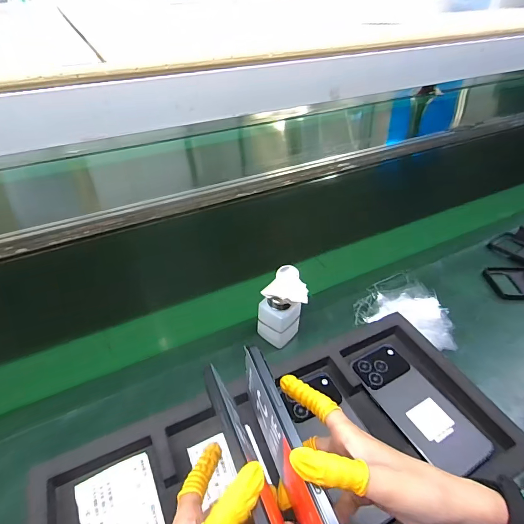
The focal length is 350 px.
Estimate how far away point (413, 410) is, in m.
0.421
